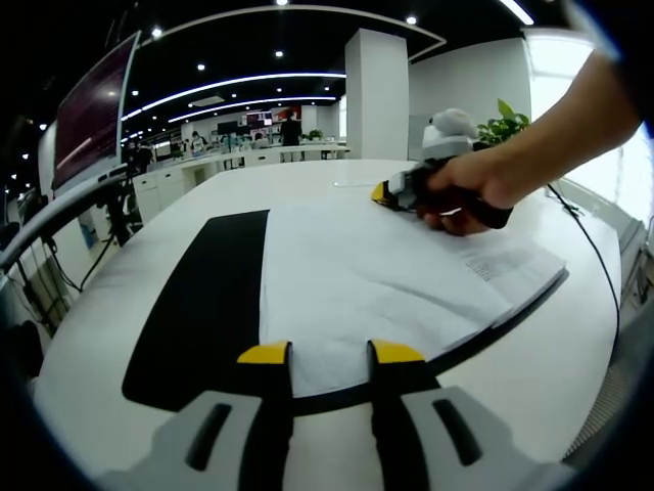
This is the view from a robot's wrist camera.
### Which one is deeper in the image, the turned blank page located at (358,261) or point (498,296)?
the turned blank page located at (358,261)

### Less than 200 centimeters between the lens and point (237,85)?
no

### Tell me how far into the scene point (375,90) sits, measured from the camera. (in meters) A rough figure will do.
2.24 meters

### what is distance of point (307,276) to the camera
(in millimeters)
185 millimeters

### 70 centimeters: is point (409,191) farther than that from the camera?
no

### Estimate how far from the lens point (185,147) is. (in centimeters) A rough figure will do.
453 centimeters

